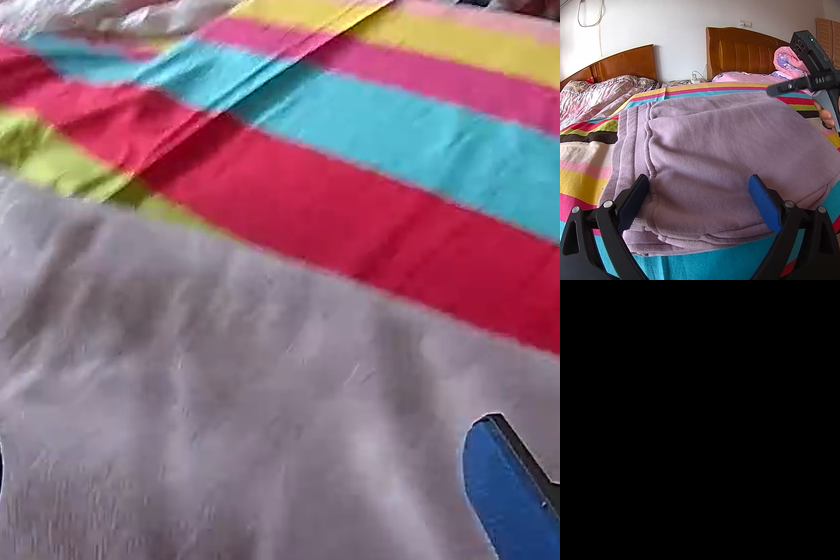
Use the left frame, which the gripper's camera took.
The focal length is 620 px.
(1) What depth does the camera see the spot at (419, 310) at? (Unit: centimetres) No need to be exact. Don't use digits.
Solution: eighteen centimetres
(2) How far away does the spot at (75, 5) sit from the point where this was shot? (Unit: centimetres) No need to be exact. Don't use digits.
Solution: one hundred seven centimetres
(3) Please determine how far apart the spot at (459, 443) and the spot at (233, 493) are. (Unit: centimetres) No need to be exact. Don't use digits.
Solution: six centimetres
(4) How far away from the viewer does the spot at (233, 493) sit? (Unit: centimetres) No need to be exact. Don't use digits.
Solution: fourteen centimetres
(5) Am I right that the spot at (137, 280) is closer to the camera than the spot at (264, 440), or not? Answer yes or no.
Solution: no
